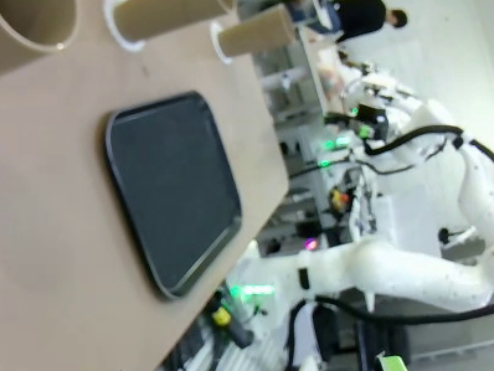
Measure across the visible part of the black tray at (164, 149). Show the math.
Physical span ≈ 25.7 cm
Edges: (148, 104), (204, 270)
Apparent span = sqrt((204 - 148)^2 + (270 - 104)^2) = 175 px
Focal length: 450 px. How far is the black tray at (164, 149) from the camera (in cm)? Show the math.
Depth = focal length * physical span / apparent span = 450 * 25.7 / 175 = 66.1 cm
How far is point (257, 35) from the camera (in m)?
0.90
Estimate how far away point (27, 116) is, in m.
0.42
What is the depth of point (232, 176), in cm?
82.4
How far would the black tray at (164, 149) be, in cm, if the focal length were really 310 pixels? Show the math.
Depth = focal length * physical span / apparent span = 310 * 25.7 / 175 = 45.5 cm
